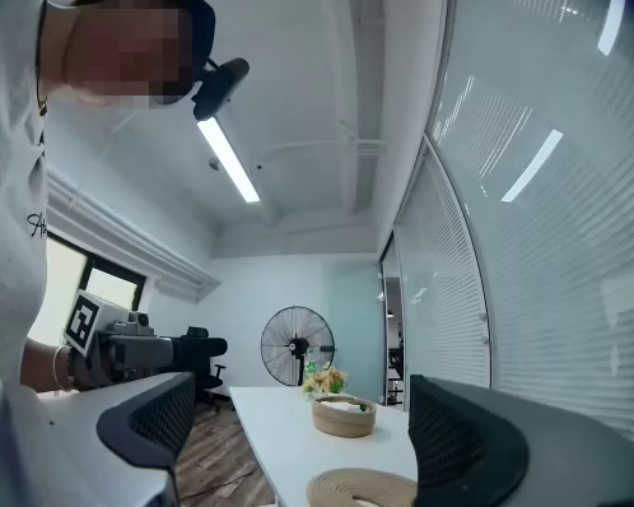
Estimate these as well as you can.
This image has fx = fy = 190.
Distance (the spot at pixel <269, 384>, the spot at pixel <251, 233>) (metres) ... 2.64
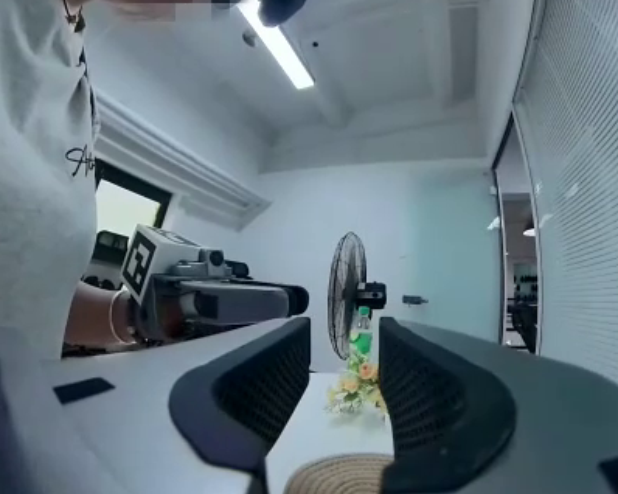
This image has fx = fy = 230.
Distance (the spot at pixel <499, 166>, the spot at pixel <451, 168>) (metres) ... 0.49
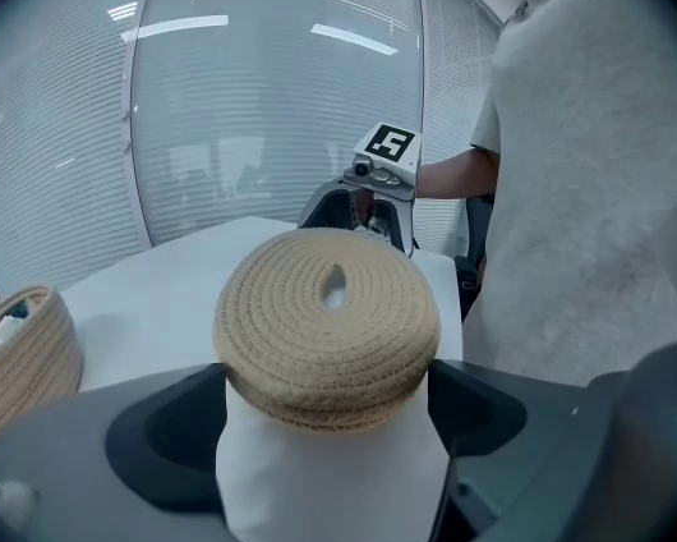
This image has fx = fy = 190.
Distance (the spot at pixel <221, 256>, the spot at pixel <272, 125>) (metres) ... 0.46
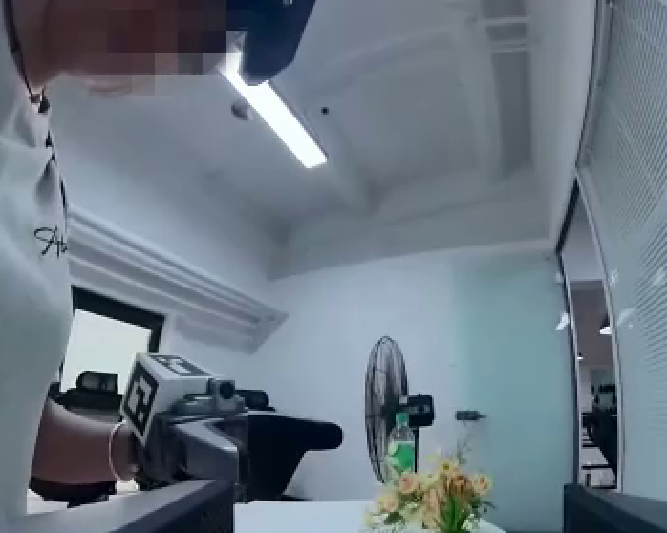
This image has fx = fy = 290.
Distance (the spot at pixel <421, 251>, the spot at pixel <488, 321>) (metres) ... 0.95
